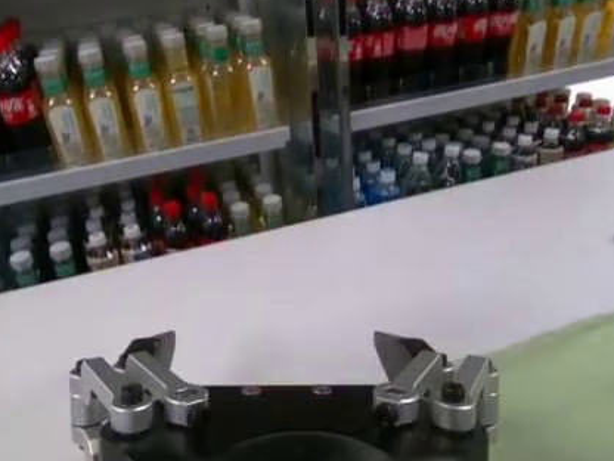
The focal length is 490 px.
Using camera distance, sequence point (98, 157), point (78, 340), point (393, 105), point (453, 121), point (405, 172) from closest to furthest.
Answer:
point (78, 340) → point (98, 157) → point (393, 105) → point (405, 172) → point (453, 121)

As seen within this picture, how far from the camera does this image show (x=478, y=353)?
0.292 metres

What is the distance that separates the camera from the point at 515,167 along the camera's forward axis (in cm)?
119.6

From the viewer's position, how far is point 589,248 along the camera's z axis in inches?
15.01

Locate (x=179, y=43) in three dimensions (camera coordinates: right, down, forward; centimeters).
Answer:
(-22.7, -33.1, 83.7)

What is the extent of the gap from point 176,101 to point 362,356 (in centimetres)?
70.2

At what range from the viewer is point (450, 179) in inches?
44.49

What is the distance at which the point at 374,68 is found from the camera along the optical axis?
993 millimetres

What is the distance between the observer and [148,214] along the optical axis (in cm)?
98.6

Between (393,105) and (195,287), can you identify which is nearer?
(195,287)

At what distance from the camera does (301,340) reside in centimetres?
30.5

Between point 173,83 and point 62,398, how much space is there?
690 millimetres

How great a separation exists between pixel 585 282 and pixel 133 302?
1.014 feet

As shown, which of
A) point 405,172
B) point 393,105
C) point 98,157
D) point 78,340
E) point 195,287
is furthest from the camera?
point 405,172

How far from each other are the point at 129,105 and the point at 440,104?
24.77 inches

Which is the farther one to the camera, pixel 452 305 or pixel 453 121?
pixel 453 121

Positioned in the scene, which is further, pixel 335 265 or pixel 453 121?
pixel 453 121

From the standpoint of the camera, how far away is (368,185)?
1120mm

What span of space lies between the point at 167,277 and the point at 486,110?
1233mm

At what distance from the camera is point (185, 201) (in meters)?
1.019

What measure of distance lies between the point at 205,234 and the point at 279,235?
0.589 meters

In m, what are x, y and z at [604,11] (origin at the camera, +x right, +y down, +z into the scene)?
(0.650, -0.484, 1.149)

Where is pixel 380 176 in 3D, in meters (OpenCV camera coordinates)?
(0.158, -0.119, 1.106)
